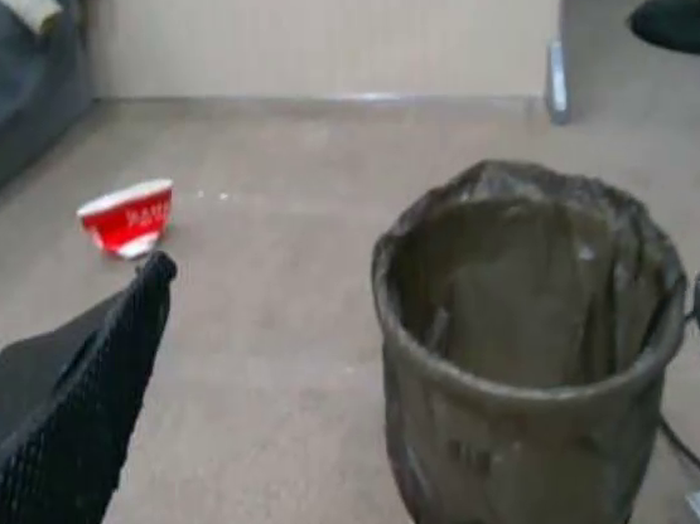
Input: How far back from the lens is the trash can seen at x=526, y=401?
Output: Approximately 39.8cm
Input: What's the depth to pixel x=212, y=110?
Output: Approximately 159.0cm
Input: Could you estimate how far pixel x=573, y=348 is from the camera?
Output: Approximately 60.5cm
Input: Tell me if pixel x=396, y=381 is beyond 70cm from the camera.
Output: No
